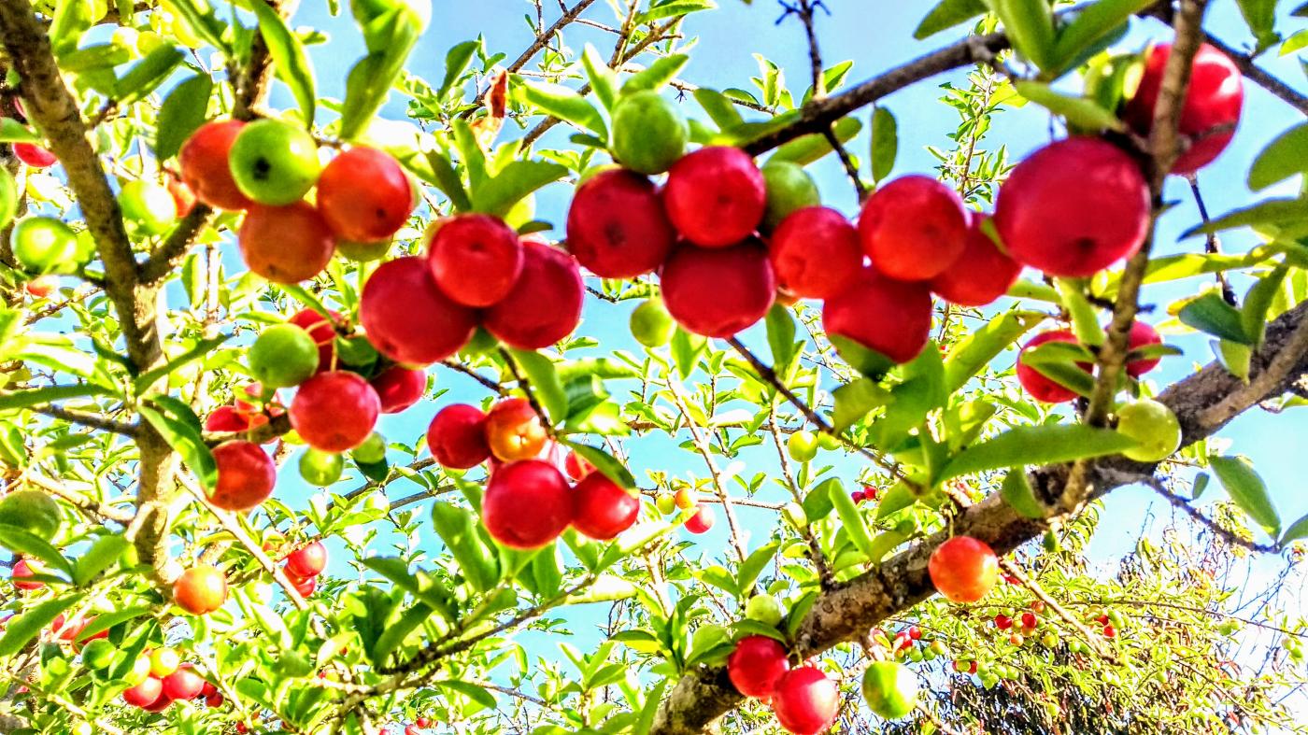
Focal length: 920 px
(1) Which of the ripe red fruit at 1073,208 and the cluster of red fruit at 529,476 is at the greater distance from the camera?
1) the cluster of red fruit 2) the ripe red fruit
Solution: 1)
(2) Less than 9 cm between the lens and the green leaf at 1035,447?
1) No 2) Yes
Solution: 1)
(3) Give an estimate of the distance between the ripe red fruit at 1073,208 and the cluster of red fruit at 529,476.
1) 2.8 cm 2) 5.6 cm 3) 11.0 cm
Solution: 3)
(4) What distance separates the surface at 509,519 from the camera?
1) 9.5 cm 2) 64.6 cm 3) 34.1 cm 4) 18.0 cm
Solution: 4)
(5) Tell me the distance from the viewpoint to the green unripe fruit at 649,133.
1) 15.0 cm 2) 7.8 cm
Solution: 1)
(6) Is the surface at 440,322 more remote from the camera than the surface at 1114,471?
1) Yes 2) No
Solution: 2)
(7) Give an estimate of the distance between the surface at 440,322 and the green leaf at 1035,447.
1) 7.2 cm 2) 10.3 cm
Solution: 2)
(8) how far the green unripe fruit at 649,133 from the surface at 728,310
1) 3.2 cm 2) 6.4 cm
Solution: 1)
